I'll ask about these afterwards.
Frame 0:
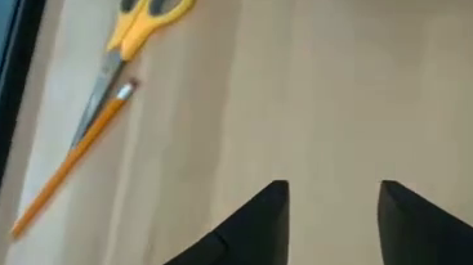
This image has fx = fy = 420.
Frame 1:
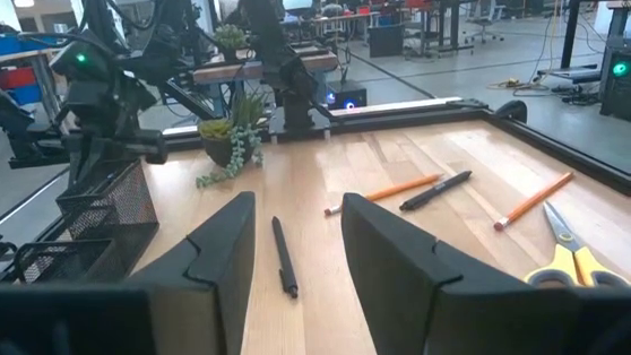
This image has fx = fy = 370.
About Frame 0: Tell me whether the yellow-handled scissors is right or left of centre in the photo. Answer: left
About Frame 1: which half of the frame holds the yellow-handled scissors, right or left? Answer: right
